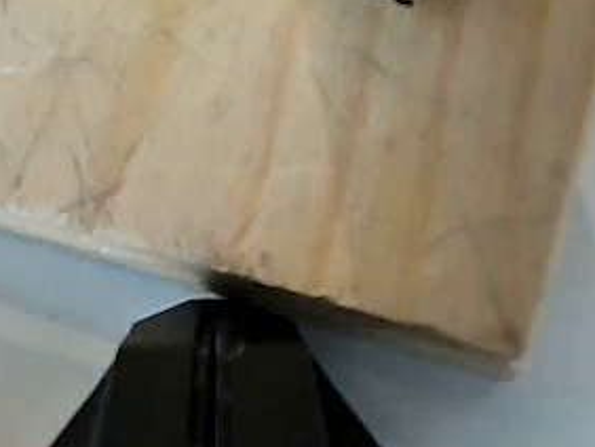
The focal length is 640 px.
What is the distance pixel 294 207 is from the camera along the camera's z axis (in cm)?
7.8

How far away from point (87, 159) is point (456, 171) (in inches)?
1.85

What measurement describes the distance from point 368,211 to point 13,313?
2.57 inches

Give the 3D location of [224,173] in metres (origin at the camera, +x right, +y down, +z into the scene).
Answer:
(-0.009, -0.006, 0.080)

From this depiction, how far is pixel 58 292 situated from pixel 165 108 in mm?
40

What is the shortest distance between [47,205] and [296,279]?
0.036 meters

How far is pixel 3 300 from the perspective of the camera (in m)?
0.105

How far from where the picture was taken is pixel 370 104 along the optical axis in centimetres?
7.8

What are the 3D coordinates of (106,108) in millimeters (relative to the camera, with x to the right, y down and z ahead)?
(-26, -16, 86)

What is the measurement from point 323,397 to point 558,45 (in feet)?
0.169

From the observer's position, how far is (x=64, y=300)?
0.338 ft

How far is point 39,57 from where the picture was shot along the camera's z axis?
0.090 metres

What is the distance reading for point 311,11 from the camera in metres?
0.080

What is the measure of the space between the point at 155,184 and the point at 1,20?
1.49 inches

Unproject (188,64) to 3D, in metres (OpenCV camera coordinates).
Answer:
(-0.014, -0.021, 0.085)

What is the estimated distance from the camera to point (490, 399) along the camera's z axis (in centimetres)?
8.6

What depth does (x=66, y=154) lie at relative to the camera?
85 mm

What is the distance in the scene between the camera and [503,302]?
0.079 m
